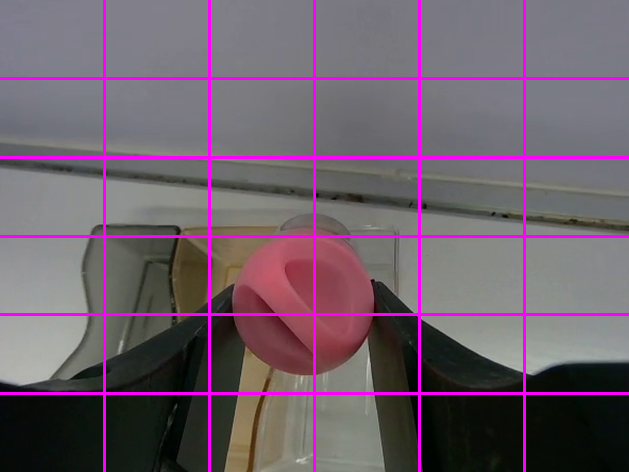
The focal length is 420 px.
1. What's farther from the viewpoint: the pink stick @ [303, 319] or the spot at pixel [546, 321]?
the spot at pixel [546, 321]
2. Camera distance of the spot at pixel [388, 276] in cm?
33.4 centimeters
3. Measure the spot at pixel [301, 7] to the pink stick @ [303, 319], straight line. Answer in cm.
19.3 centimeters
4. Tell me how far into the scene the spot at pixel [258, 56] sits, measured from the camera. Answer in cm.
28.3 centimeters
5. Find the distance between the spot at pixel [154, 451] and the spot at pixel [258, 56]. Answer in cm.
26.6 centimeters
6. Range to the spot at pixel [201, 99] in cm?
34.5 centimeters
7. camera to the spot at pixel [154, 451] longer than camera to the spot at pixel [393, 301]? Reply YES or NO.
NO
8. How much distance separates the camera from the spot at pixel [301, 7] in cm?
23.8 centimeters
